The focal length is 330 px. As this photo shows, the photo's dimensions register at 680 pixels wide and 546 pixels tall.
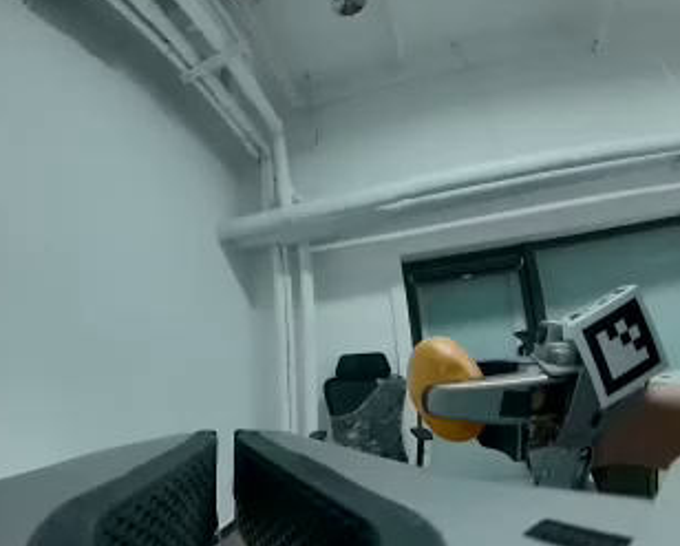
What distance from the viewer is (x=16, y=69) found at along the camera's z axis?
0.778 metres

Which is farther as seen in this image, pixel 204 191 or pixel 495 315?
pixel 495 315

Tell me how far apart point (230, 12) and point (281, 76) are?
66.1cm

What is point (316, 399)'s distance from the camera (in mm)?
2292

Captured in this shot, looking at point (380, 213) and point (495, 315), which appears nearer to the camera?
point (380, 213)

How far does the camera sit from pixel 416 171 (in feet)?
8.461

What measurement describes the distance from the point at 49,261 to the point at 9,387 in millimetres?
498

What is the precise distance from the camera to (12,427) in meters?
0.677

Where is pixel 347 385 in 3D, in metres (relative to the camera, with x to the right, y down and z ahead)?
(0.076, 0.788, 2.346)

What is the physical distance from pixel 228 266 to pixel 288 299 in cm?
51.7

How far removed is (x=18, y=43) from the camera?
0.773m

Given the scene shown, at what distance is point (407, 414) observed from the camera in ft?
7.393

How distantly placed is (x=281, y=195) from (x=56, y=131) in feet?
4.912

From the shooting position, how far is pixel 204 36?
1484 millimetres

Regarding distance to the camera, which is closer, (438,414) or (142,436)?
(438,414)

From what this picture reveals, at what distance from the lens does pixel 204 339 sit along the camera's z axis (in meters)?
1.936

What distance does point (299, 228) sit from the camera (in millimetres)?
2322

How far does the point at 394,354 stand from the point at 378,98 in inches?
82.14

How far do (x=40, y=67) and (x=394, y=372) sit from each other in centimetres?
277.0

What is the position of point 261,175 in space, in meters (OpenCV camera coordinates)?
(-0.615, -0.808, 2.631)

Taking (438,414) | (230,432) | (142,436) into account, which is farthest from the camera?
(230,432)

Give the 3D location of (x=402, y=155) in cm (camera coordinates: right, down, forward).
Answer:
(51.5, -89.9, 262.0)

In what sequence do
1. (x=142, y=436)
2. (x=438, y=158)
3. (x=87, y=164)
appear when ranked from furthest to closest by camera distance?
1. (x=438, y=158)
2. (x=142, y=436)
3. (x=87, y=164)
